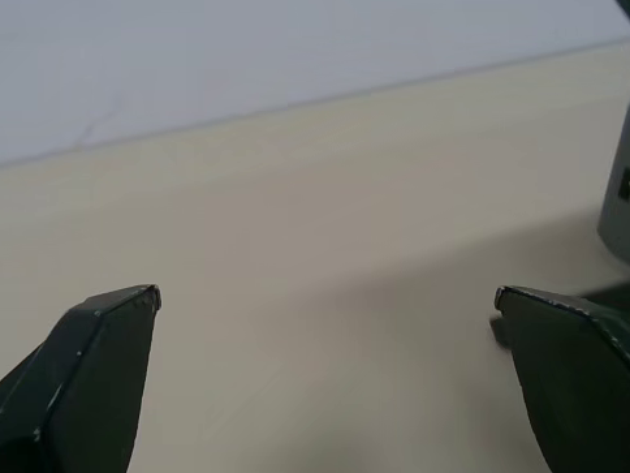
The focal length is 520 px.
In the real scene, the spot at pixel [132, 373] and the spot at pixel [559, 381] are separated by 0.069 meters, point to point.
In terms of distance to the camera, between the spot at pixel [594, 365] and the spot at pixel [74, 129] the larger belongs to the spot at pixel [74, 129].
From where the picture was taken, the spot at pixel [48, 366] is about 0.062 meters away.
